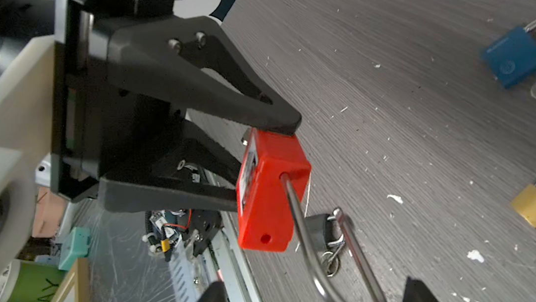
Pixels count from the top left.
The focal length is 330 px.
- Does the blue padlock @ <514, 57> miss out on being the less distant of it and the red padlock @ <274, 156> from the lens?
- Yes
- Would the blue padlock @ <514, 57> be right of centre in a horizontally flipped copy of this image?
- No
- Were both items moved onto the same ray from the camera without changing their distances, which would be the occluder, the red padlock @ <274, 156> or the blue padlock @ <514, 57>?
- The red padlock
- Of the red padlock @ <274, 156> and the blue padlock @ <514, 57>, how many sit further left in the photo than the blue padlock @ <514, 57>: none or one?
- One
